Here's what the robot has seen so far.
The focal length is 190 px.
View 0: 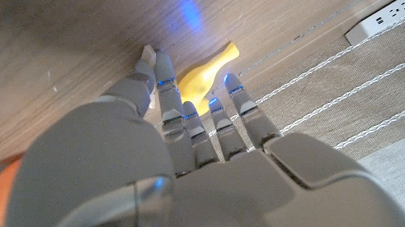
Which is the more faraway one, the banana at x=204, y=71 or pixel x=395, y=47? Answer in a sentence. Pixel x=395, y=47 is deeper.
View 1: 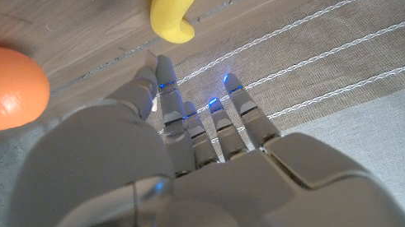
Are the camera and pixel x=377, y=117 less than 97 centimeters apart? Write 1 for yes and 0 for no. 1
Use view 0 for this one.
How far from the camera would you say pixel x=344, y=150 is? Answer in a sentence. I'd estimate 50.2 centimeters.
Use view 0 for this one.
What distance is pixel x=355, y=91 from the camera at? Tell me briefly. Close to 50.9 centimeters.
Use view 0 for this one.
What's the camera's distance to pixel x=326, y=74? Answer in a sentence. It's 53.0 centimeters away.
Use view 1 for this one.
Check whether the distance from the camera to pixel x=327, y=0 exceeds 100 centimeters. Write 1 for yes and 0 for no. 0
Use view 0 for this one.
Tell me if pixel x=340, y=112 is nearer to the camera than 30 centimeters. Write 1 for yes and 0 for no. 0
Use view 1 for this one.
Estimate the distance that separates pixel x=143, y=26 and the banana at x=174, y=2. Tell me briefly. About 9.6 centimeters, straight-line.
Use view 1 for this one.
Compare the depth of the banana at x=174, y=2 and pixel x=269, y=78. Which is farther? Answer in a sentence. Pixel x=269, y=78 is further away.
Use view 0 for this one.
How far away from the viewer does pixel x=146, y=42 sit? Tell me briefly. Roughly 14.0 centimeters.
